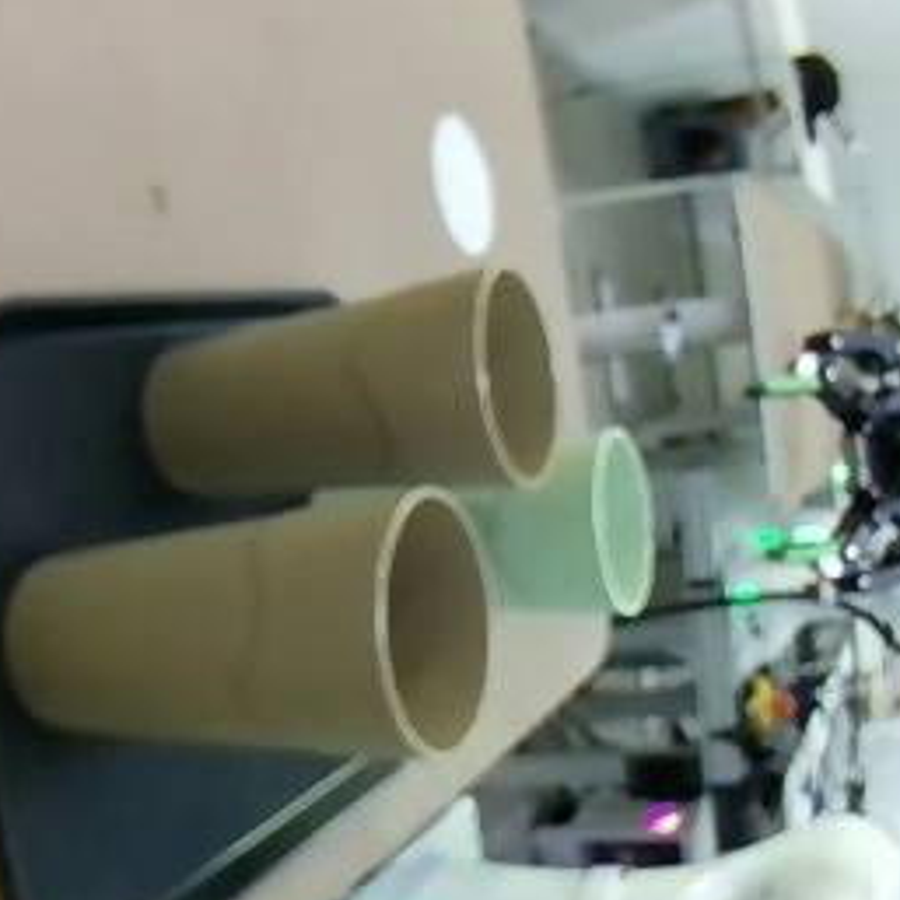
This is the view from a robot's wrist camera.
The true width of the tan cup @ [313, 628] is 70 mm.
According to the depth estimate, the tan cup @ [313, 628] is 372 mm from the camera.
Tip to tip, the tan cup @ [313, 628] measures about 169 mm.
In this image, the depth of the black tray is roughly 502 mm.
